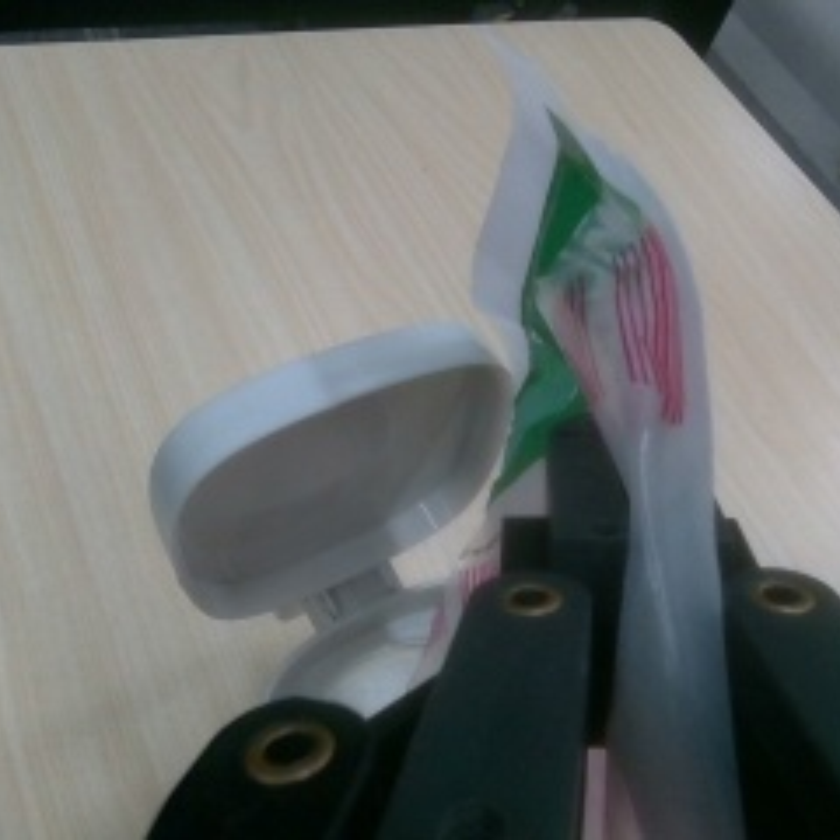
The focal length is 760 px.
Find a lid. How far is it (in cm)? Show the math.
Pixel: (320, 467)
Opposite edges: (165, 543), (506, 380)
Apparent size = sqrt((506 - 165)**2 + (543 - 380)**2) = 378 px
Real size ~ 7.1 cm
Distance = focal length * real size / apparent size = 760 * 7.1 / 378 = 14.3 cm
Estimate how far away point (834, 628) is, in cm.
6.7
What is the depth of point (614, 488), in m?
0.090
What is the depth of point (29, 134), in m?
0.359
